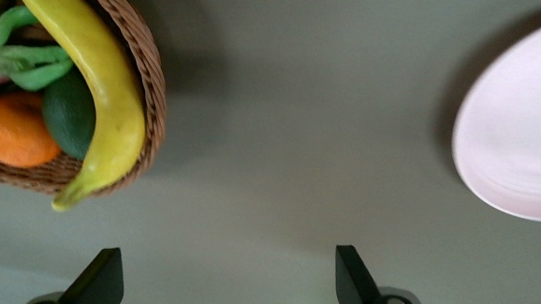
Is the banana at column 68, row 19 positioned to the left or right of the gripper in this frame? The banana at column 68, row 19? left.
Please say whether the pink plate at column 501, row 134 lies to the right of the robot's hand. yes
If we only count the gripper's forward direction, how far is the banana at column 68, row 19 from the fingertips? Around 120 mm forward.
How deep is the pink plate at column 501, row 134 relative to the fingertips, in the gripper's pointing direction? I'd say 154 mm.
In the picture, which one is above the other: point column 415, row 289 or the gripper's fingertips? The gripper's fingertips appear above point column 415, row 289 in the picture.
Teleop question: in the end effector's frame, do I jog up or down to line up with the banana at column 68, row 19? The gripper should go up.
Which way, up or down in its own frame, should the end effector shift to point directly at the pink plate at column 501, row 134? It's up in the gripper's frame.
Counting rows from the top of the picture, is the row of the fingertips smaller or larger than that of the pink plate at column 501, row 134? The row number is larger for the fingertips.
